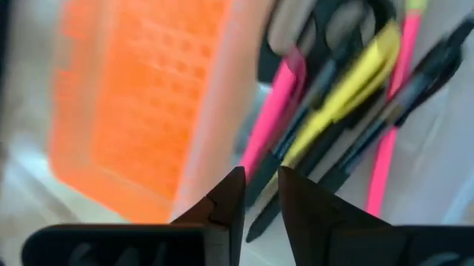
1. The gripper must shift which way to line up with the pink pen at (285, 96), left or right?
right
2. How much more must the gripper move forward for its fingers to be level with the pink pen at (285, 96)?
37 mm
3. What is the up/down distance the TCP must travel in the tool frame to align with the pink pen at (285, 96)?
up: 28 mm
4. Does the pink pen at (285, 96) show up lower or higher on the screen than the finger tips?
higher
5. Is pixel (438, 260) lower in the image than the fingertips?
yes
